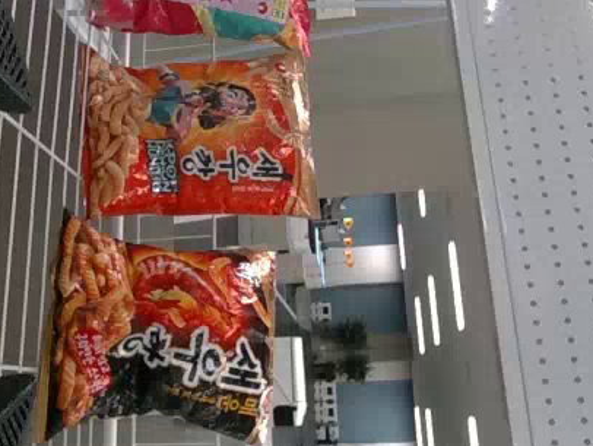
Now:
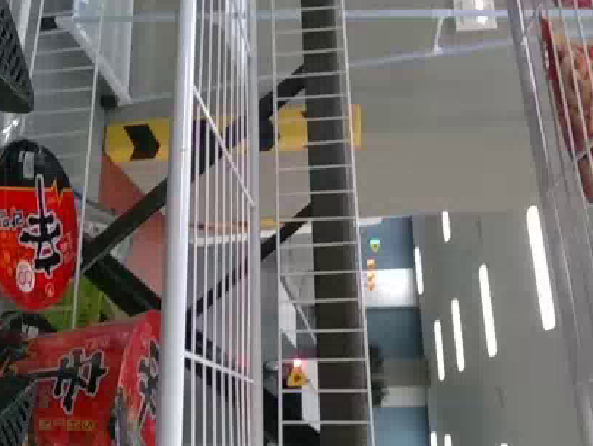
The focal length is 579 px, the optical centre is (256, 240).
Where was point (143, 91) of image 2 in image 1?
hidden
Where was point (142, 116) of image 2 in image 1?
hidden
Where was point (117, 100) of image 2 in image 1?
hidden
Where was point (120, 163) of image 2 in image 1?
hidden
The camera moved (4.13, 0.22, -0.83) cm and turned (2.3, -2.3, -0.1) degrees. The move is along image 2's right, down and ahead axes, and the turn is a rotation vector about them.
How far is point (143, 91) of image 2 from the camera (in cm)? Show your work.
In image 1: hidden, so can't triangulate
Depth ≈ 179.3 cm
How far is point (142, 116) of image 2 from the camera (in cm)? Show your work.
In image 1: hidden, so can't triangulate
Depth ≈ 176.4 cm
